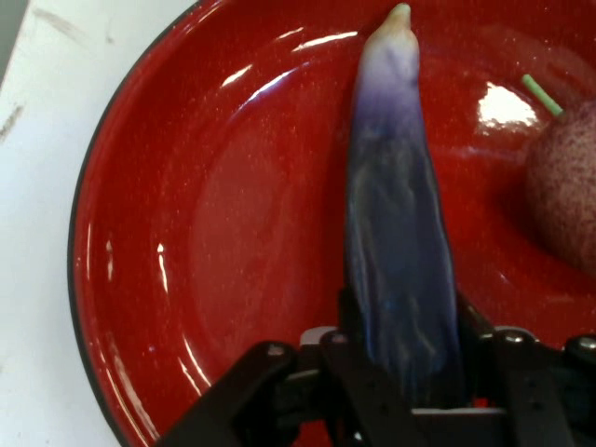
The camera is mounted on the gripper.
Comparing how far the surface at (519, 114) and the surface at (462, 322) are from the camera, the nearer is the surface at (462, 322).
As the crow flies, the eggplant near (400, 242) to the surface at (519, 114) is 10.3 centimeters.
Measured from the camera, the eggplant near (400, 242) is 17.5 centimeters away.
Along the camera's viewing axis, the surface at (189, 109) is 23.7 centimeters out.
